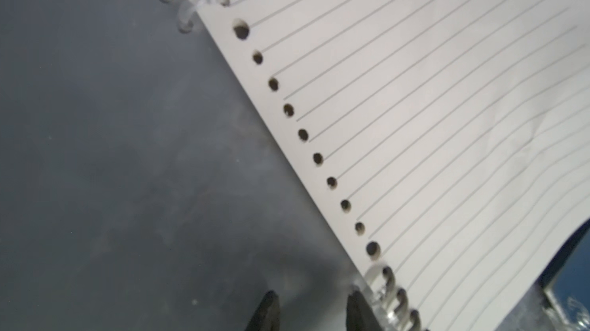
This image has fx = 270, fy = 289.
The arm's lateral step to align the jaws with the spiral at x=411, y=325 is 1.6 inches right.
